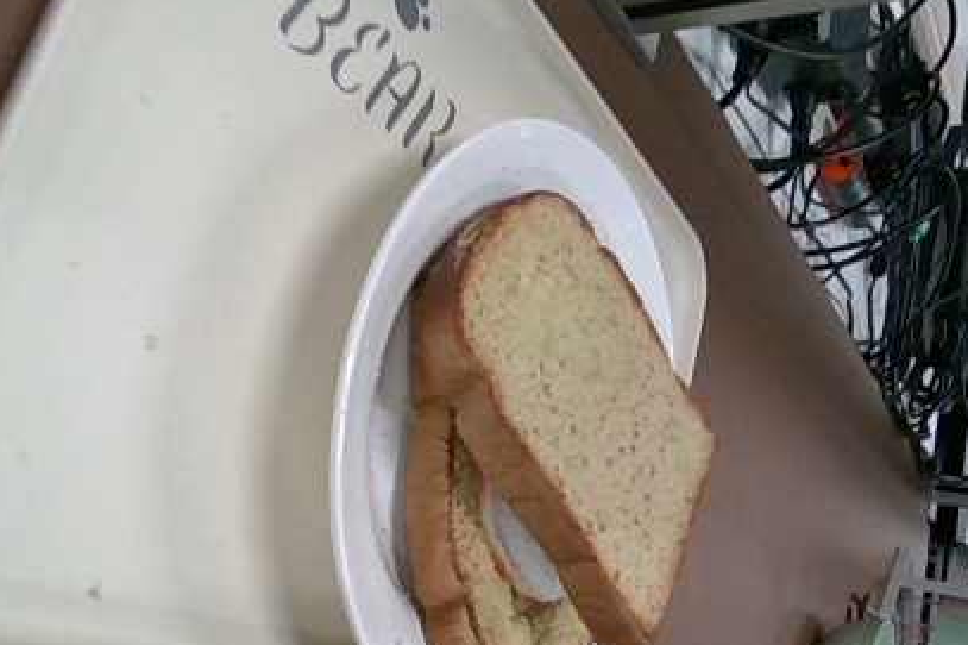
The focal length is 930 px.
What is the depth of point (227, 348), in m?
0.249
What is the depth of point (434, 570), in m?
0.291
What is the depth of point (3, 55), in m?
0.196
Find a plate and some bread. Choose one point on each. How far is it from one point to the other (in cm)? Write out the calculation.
Plate: at (522, 155), depth ≈ 31.6 cm
Bread: at (581, 422), depth ≈ 30.1 cm
Difference in the image plane ≈ 9.2 cm
Depth difference = 31.6 - 30.1 = 1.5 cm
Straight-line distance = √(difference in the image plane² + depth difference²) = √(9.2² + 1.5²) = 9.3 cm
